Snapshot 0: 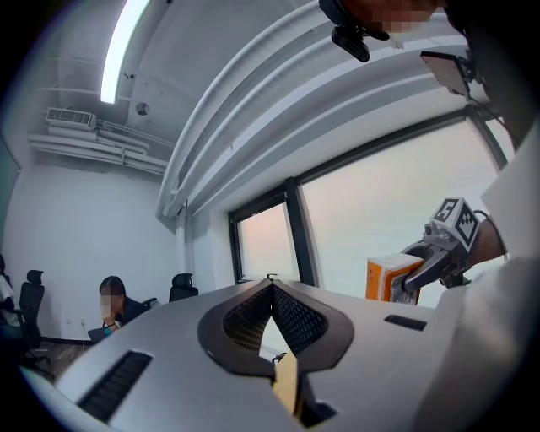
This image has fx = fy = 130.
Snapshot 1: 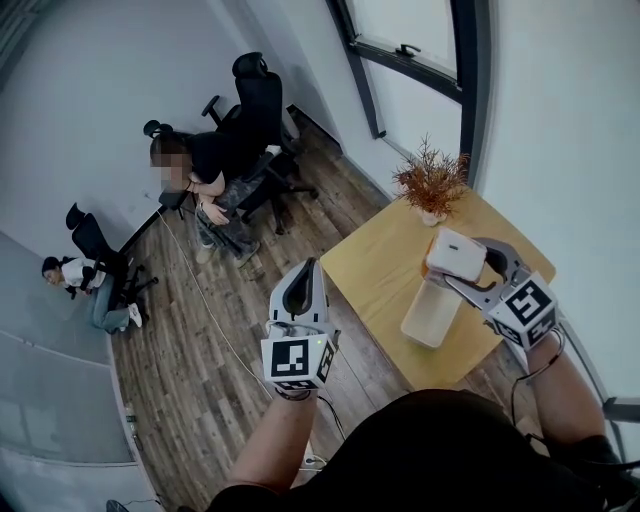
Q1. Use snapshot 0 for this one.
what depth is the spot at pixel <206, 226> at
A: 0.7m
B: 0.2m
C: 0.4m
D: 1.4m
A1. D

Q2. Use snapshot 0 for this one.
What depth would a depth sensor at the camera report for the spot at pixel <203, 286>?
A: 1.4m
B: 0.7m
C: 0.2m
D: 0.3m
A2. A

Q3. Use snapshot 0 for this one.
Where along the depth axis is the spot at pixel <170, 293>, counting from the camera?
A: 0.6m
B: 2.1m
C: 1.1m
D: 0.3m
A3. C

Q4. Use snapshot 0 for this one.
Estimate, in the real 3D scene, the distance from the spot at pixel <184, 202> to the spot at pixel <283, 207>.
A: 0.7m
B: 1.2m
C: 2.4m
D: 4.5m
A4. B

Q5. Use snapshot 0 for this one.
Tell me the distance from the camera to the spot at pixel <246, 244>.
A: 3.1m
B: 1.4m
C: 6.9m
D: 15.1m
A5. B

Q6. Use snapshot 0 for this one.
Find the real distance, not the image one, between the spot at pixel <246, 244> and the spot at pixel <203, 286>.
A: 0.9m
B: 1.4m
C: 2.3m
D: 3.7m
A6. A

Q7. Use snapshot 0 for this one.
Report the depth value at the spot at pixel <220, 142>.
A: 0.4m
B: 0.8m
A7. B

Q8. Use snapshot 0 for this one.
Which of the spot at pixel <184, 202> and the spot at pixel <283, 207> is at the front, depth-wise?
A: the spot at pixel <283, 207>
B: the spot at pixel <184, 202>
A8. A

